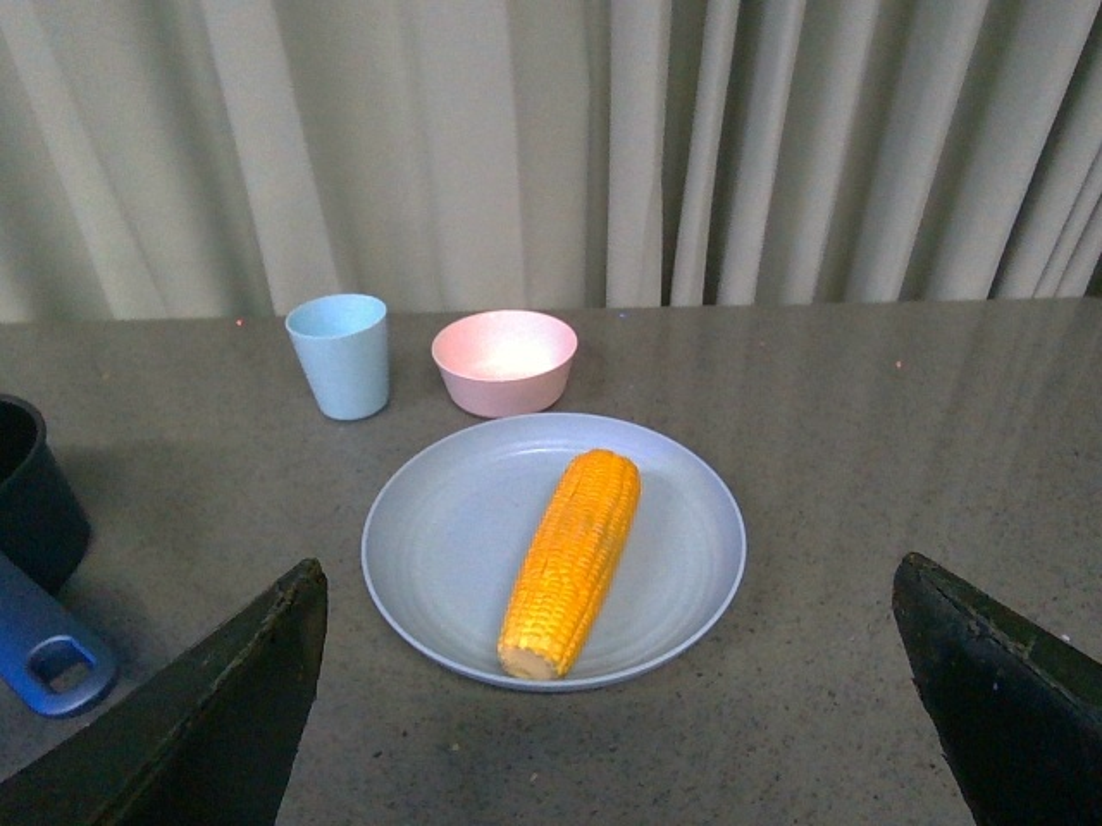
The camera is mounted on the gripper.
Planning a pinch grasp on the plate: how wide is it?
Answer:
21.6 cm or so.
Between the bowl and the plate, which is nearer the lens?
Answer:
Looks like the plate.
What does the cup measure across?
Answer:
Something like 6.6 cm.
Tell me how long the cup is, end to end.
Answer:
10.2 cm or so.
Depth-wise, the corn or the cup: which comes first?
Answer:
the corn
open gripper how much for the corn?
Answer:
About 4.6 cm.
